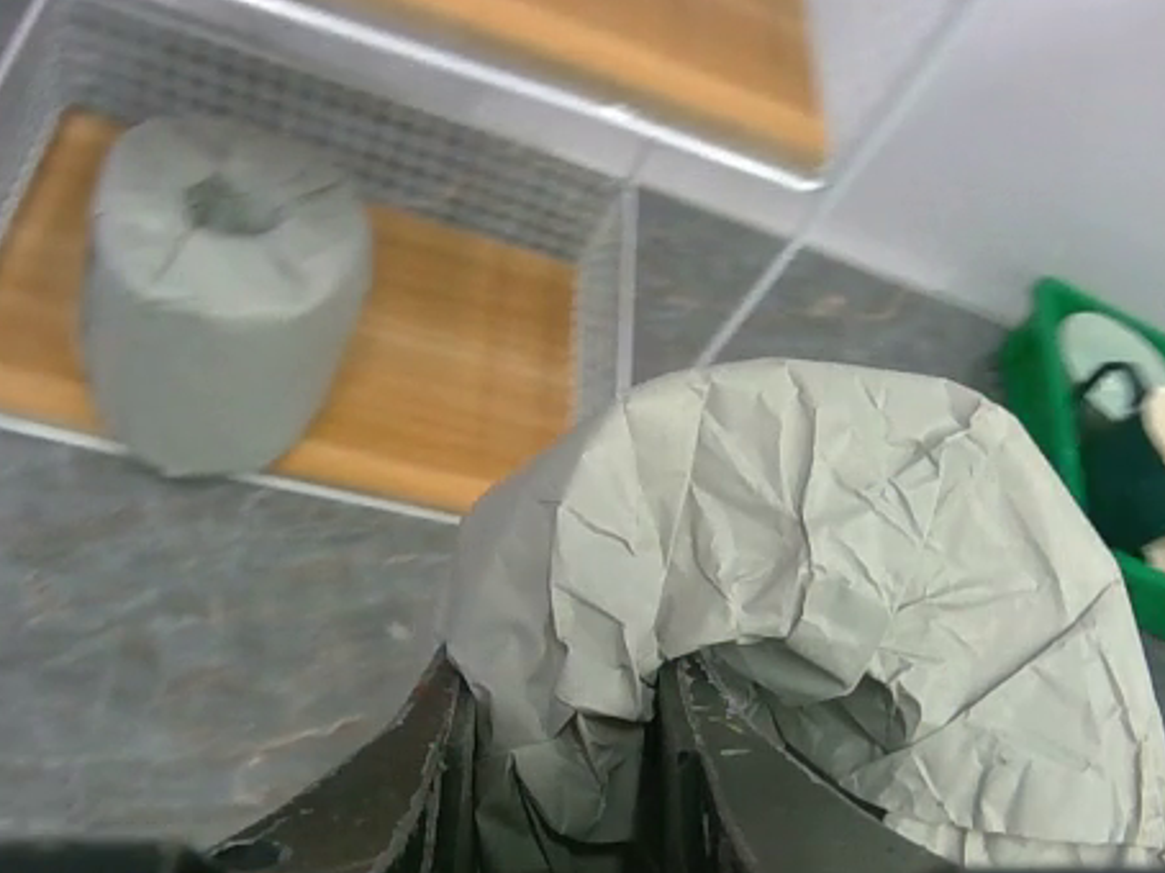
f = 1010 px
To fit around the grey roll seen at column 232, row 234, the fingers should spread 104 millimeters.
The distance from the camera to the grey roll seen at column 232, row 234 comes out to 379 millimeters.
